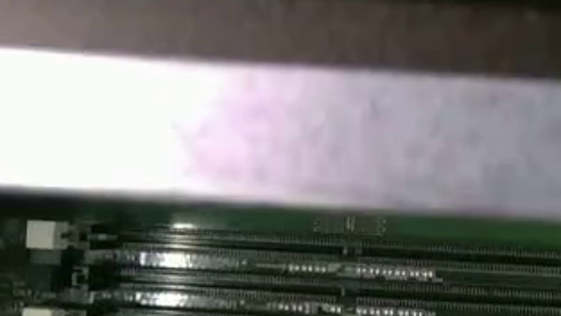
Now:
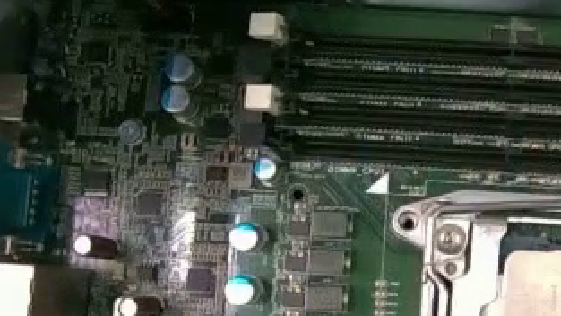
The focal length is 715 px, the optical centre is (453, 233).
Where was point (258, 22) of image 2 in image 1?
[37, 232]
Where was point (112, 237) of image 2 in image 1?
out of view
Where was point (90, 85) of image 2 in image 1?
out of view
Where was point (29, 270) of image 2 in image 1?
out of view
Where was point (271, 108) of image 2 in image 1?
out of view
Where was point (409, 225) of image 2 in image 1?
out of view
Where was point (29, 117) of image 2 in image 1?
out of view
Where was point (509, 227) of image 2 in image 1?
out of view
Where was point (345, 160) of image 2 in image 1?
out of view
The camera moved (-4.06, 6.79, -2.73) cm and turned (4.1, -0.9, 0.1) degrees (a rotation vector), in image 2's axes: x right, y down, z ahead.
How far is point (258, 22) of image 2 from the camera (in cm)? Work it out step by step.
Same point in image 1: (37, 232)
Lens distortion: small
Without the rotation = (37, 232) rotated by (-4.1, 0.9, -0.1) degrees = (51, 284)
Disparity in y = 284 - 22 = 262 px
Pixels from centre = 284 - 233 = 51 px
Depth = (focal length · move down - pixels from centre · move ahead) / disparity = (715 · 6.79 - 51 · (-2.73)) / 262 = (4854.85 - (-139.23)) / 262 = 4994.08 / 262 = 19.1 cm
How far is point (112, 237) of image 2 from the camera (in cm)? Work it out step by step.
Same point in image 1: out of view, so can't triangulate
Depth by eye ≈ 20.2 cm
